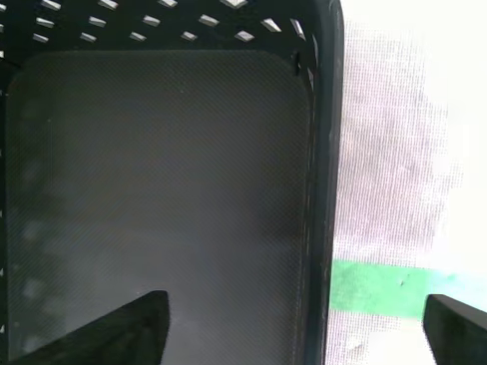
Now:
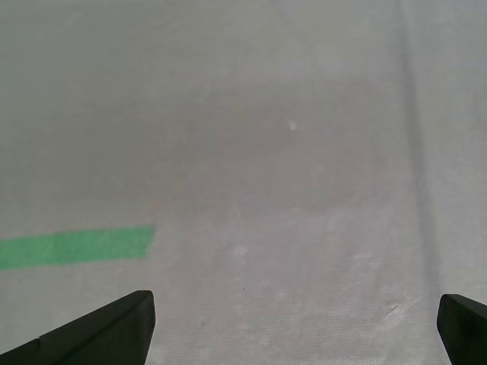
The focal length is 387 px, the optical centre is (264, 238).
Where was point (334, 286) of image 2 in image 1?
out of view
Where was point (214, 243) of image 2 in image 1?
out of view
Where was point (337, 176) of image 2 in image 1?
out of view
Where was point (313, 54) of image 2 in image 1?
out of view
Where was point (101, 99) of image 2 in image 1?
out of view
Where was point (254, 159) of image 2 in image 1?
out of view
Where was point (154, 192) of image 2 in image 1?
out of view
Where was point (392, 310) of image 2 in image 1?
out of view
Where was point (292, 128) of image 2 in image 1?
out of view
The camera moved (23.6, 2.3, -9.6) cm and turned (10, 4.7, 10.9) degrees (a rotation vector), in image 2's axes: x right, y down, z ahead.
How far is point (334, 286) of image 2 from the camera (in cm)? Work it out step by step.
Match in image 1: out of view, so can't triangulate
Depth by eye ≈ 22.7 cm
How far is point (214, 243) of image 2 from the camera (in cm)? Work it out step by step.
Match in image 1: out of view, so can't triangulate
Depth by eye ≈ 23.2 cm
